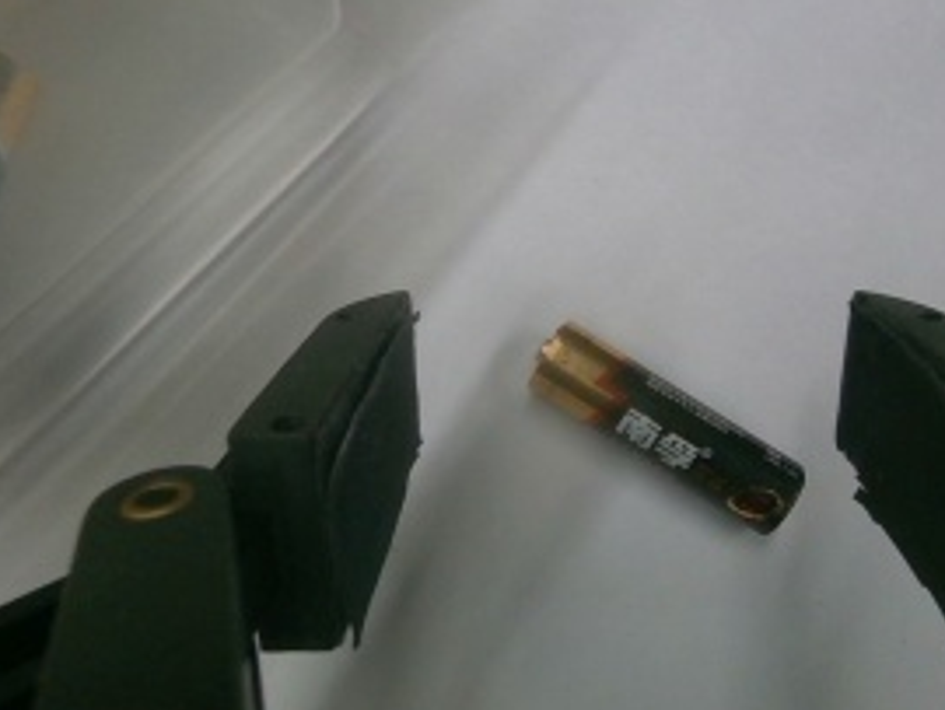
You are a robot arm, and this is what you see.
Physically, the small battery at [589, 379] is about five centimetres in length.
